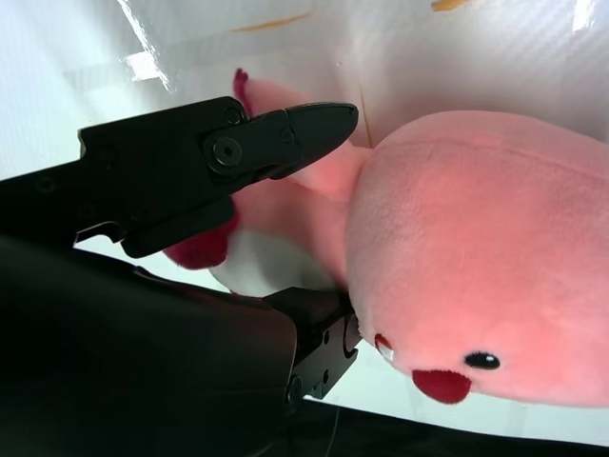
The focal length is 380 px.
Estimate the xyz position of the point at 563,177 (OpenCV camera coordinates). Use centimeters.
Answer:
(6.8, -1.4, 9.8)

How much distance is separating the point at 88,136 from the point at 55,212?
15mm

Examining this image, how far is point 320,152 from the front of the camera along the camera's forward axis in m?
0.103

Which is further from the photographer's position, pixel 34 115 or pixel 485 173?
pixel 34 115

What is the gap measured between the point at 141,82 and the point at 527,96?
0.184 m

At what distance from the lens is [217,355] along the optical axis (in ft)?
0.229

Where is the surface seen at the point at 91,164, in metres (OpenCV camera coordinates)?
(-0.040, -0.013, 0.070)

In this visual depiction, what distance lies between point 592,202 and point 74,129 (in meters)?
0.267

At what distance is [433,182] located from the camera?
0.109m

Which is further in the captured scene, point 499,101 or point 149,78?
point 149,78

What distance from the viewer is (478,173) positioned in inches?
4.13

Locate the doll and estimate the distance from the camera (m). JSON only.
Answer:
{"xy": [476, 267], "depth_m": 0.105}

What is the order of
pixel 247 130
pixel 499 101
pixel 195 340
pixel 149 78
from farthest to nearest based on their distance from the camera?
1. pixel 149 78
2. pixel 499 101
3. pixel 247 130
4. pixel 195 340

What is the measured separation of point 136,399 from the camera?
6.1 centimetres

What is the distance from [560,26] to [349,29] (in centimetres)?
7.5

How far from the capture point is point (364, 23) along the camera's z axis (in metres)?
0.150

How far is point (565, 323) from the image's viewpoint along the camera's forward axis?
0.097 meters

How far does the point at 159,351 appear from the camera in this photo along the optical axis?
0.063 metres
